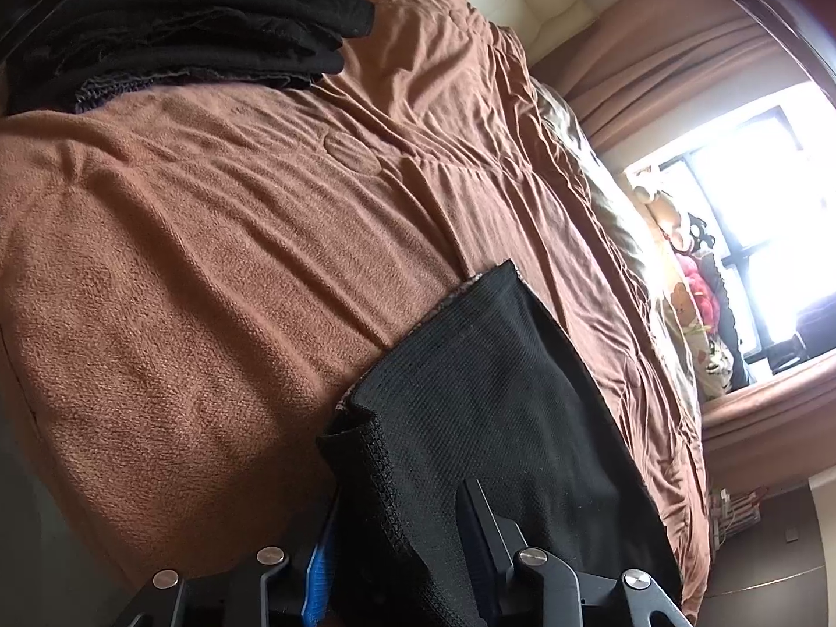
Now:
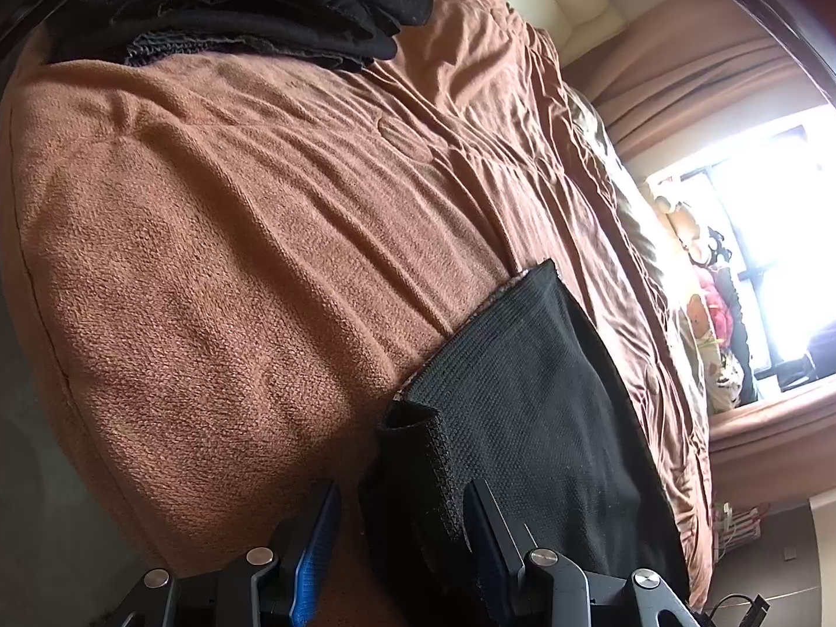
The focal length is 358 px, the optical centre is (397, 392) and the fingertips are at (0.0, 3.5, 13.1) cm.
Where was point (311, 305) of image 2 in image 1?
[238, 334]
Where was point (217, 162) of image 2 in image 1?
[153, 204]
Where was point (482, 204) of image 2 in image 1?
[431, 210]
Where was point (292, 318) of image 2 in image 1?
[222, 347]
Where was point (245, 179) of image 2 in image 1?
[181, 216]
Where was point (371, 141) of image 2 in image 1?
[314, 160]
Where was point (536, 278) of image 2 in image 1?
[491, 281]
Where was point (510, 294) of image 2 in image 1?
[460, 301]
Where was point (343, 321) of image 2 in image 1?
[269, 346]
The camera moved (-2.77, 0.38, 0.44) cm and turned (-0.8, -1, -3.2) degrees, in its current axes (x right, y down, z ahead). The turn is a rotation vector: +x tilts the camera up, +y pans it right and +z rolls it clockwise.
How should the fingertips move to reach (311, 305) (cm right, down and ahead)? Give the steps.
Match in image 1: (238, 334)
Lens distortion: too large to triangulate
Depth: about 12.9 cm
Right of the camera: about -3.2 cm
Down from the camera: about -3.3 cm
From the fingertips = (right, down, depth) - fingertips = (-3.2, -3.3, 12.9) - (0.0, 3.5, 13.1) = (-3.2, -6.8, -0.2) cm
Is that point where the fingertips would close? no
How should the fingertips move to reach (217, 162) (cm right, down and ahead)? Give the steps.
Match in image 1: (153, 204)
Lens distortion: too large to triangulate
Depth: about 11.1 cm
Right of the camera: about -7.4 cm
Down from the camera: about -9.5 cm
From the fingertips = (right, down, depth) - fingertips = (-7.4, -9.5, 11.1) - (0.0, 3.5, 13.1) = (-7.4, -13.0, -2.0) cm
Is that point where the fingertips would close? no
